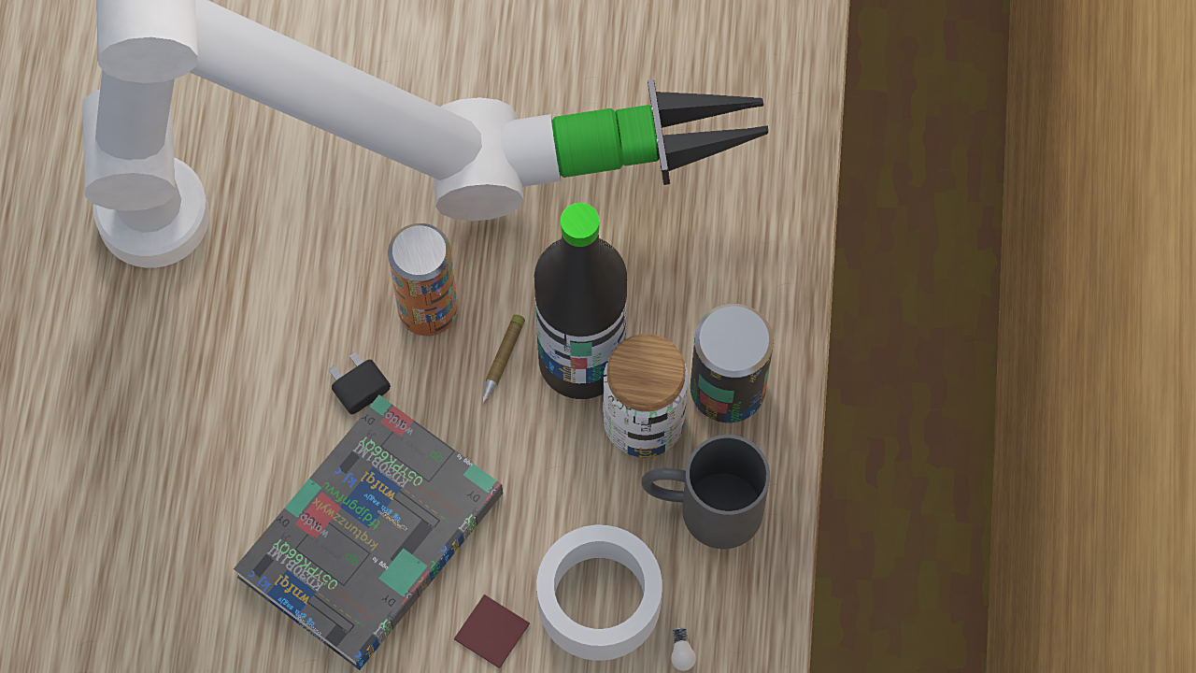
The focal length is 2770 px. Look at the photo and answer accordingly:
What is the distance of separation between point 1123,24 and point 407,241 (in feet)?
2.317

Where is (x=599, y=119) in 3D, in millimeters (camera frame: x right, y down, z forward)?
(1, -187, 2379)

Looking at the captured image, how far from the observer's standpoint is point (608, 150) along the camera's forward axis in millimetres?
2375

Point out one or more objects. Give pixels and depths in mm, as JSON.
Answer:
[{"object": "charger", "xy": [359, 384], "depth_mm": 2400}, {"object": "tile", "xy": [491, 631], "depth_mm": 2338}]

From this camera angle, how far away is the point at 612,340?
231.5cm

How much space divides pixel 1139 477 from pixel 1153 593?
5.39 inches

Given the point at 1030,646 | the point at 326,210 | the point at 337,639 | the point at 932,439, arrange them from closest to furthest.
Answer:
the point at 337,639 < the point at 326,210 < the point at 1030,646 < the point at 932,439

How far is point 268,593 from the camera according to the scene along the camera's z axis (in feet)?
7.636

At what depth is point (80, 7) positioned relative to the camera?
8.392 ft

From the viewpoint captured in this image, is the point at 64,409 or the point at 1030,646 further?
the point at 1030,646

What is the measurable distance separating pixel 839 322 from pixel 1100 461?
0.907 metres

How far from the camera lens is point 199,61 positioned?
2147 mm

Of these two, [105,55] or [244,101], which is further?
[244,101]

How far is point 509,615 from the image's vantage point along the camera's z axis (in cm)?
234.3

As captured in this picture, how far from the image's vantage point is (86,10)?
2.556 meters

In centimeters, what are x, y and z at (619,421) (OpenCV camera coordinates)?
(1.8, 7.1, 232.7)

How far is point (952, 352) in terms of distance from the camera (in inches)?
131.42

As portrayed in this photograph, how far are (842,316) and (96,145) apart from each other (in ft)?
4.175
